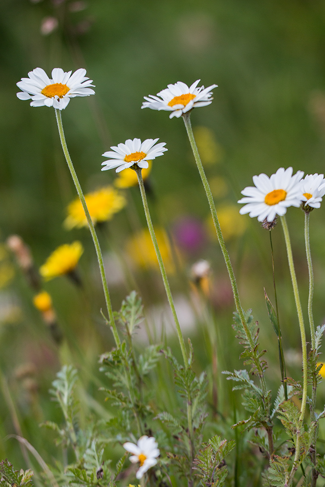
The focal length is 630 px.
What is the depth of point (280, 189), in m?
0.28
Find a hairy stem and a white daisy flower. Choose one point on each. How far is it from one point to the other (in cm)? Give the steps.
Hairy stem: pixel (222, 242), depth ≈ 29.5 cm
White daisy flower: pixel (54, 87), depth ≈ 30.0 cm
Difference across the image ≈ 10.8 cm
Depth difference = 30.0 − 29.5 = 0.5 cm
Distance = √(difference across the image² + depth difference²) = √(10.8² + 0.5²) = 10.8 cm
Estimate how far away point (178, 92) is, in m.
0.30
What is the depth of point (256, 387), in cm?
31.5
